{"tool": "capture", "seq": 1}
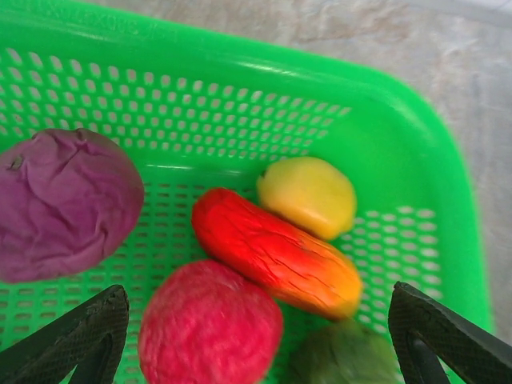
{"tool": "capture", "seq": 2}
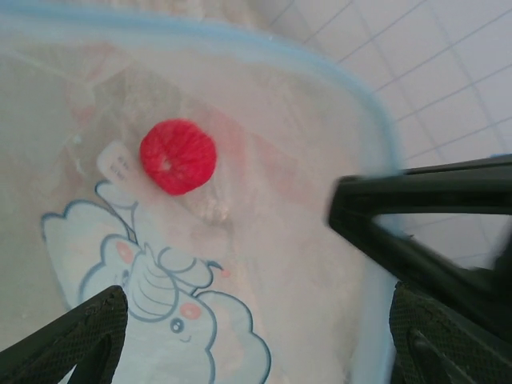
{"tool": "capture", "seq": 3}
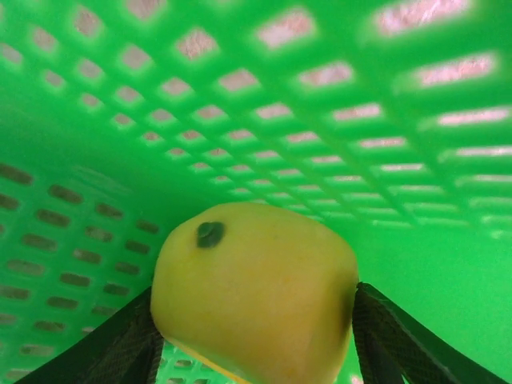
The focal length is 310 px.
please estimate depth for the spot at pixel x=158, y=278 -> 3 inches
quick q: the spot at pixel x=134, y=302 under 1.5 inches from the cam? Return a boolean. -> false
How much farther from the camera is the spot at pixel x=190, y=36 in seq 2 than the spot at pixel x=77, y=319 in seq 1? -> 14 inches
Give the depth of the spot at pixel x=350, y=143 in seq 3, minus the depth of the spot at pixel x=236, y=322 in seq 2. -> -11 inches
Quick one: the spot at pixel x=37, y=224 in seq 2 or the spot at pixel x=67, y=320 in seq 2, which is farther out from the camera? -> the spot at pixel x=37, y=224 in seq 2
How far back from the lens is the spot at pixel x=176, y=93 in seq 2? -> 15 inches
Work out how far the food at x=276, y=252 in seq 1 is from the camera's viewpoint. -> 7 inches
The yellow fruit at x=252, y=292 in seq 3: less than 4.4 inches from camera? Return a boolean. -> true
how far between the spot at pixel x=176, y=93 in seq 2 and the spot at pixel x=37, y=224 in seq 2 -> 8 inches
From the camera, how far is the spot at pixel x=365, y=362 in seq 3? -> 3 inches
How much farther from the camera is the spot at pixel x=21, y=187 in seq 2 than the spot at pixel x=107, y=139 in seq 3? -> 7 inches
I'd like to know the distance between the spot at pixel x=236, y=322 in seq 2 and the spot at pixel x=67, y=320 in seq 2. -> 11 inches
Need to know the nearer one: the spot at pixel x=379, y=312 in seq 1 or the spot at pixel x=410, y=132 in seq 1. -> the spot at pixel x=410, y=132 in seq 1
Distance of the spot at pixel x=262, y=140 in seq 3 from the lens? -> 3 inches
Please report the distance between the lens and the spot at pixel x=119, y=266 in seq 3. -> 4 inches
